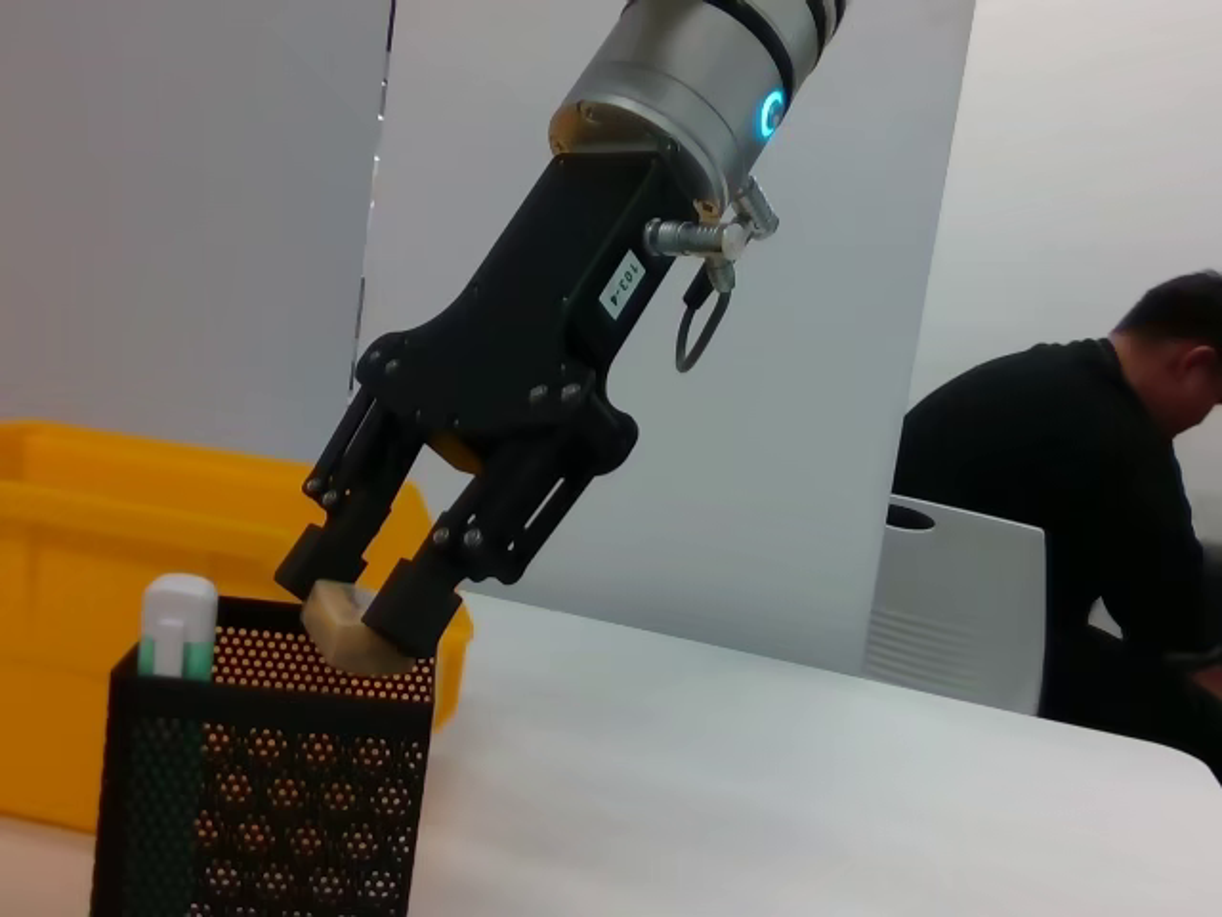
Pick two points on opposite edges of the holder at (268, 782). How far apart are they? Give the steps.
True size ≈ 6.9 cm
Edge pixels: (103, 751), (424, 779)
Size in pixels = √((424 - 103)² + (779 - 751)²) = 322 px
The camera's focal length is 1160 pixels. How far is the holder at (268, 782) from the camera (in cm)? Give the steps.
Depth = focal length × true size / size in pixels = 1160 × 6.9 / 322 = 24.9 cm
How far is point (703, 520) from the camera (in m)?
0.845
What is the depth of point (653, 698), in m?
0.641
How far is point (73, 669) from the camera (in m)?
0.396
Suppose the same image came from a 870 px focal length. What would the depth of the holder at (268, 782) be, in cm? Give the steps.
Depth = focal length × true size / size in pixels = 870 × 6.9 / 322 = 18.6 cm
